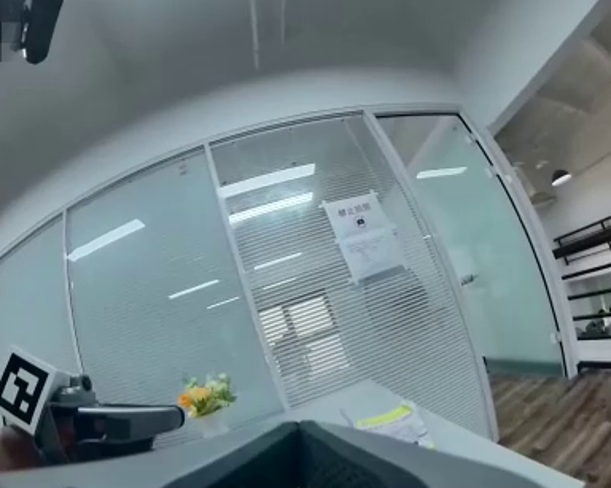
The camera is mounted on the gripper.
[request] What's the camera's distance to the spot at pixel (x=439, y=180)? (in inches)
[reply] 63.1 in
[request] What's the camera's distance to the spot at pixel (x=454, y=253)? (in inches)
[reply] 57.1 in
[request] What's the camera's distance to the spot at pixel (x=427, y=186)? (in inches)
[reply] 61.5 in
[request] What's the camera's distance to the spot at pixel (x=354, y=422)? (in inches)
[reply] 25.3 in
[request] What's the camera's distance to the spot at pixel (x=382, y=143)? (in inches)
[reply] 62.8 in
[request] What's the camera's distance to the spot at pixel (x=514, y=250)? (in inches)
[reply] 58.5 in
